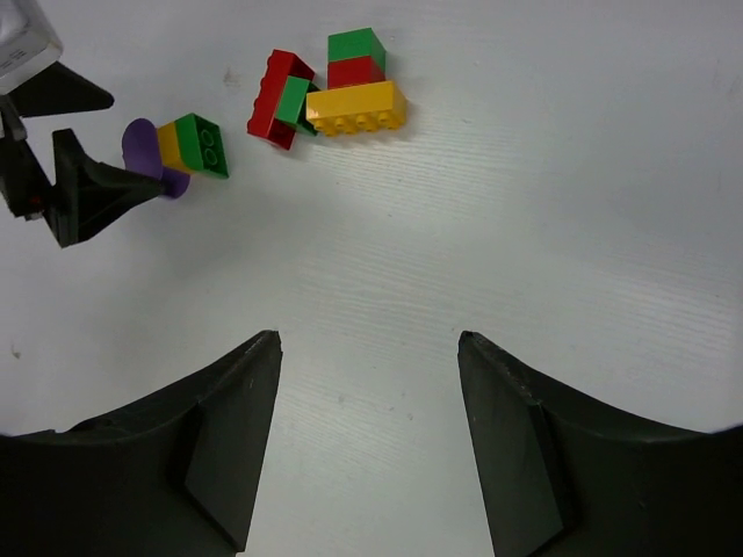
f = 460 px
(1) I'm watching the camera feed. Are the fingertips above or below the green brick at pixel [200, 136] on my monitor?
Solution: Below.
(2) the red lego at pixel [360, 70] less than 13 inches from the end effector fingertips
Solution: Yes
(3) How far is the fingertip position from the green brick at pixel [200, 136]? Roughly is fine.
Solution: 11 inches.
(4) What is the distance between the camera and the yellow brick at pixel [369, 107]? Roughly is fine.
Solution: Roughly 12 inches.
